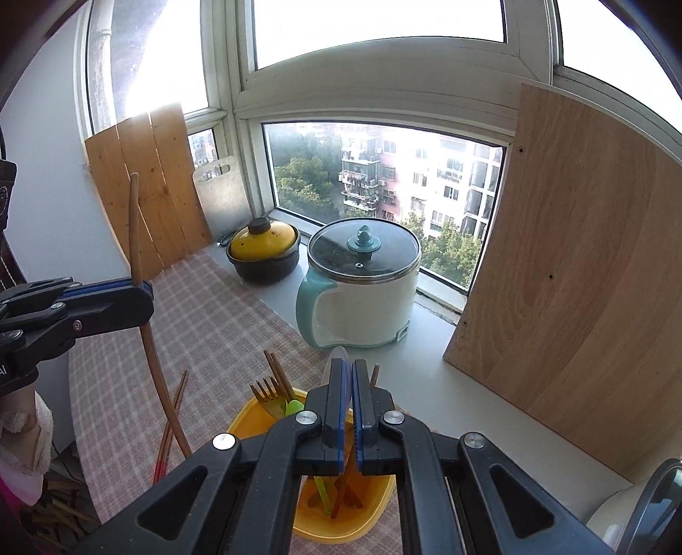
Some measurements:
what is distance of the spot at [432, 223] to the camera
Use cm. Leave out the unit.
45.9
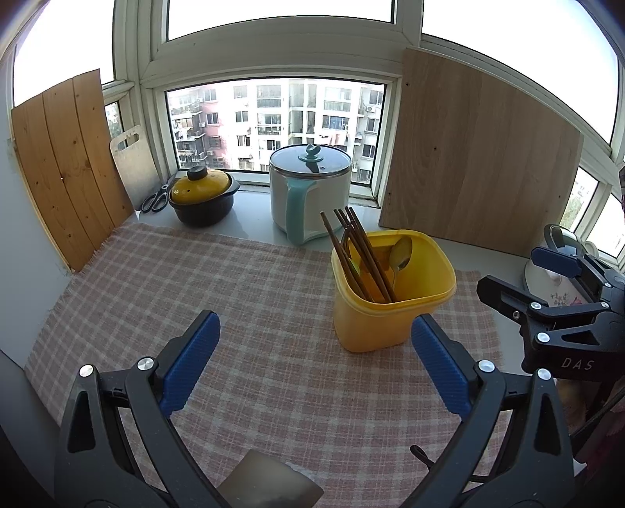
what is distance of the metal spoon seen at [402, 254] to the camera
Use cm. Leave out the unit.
32.5
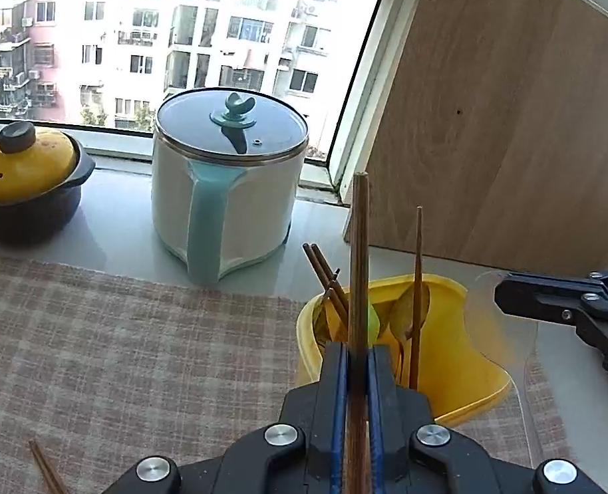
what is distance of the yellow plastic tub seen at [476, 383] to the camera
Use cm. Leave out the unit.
29.2
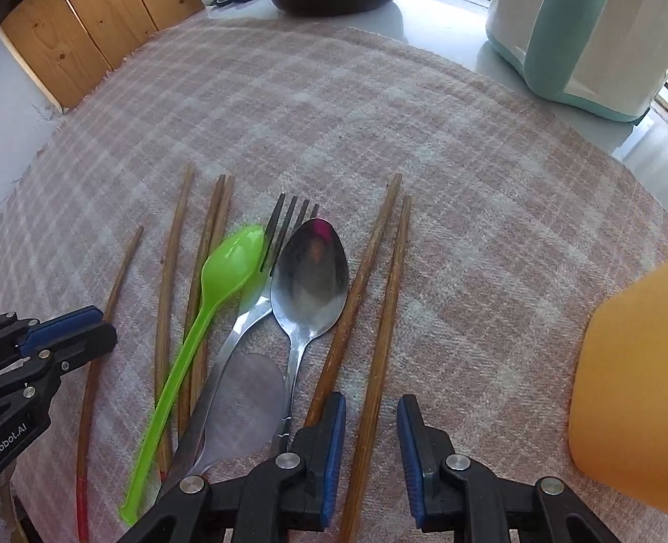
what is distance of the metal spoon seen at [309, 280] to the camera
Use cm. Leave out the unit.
13.7
